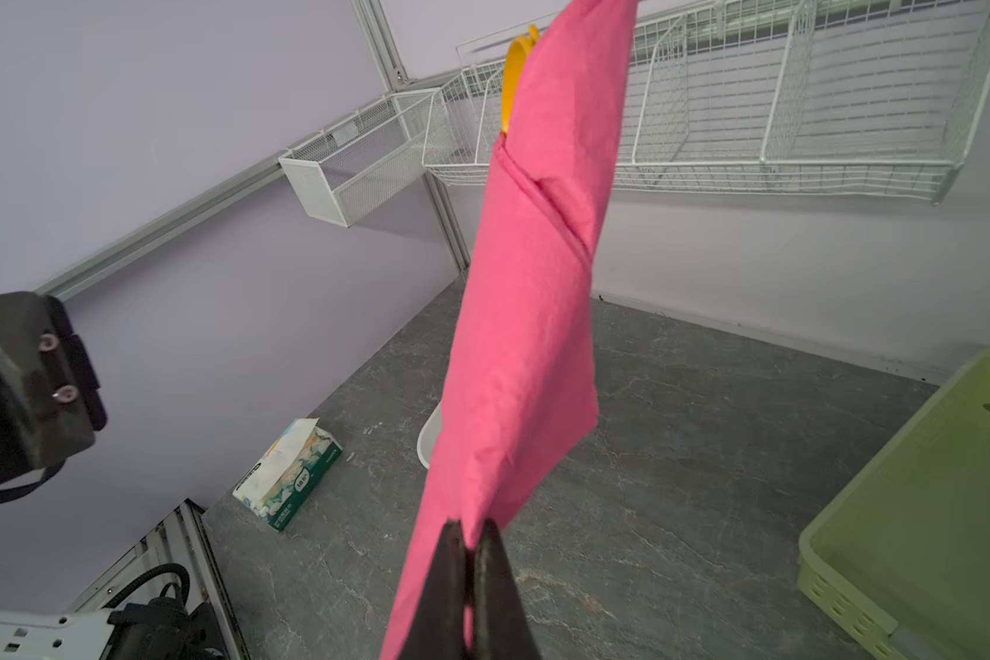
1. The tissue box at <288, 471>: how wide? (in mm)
I'd estimate 91mm.
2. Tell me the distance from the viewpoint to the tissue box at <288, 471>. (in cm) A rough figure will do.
Around 60cm.
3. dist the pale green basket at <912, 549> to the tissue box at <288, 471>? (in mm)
approx 708mm
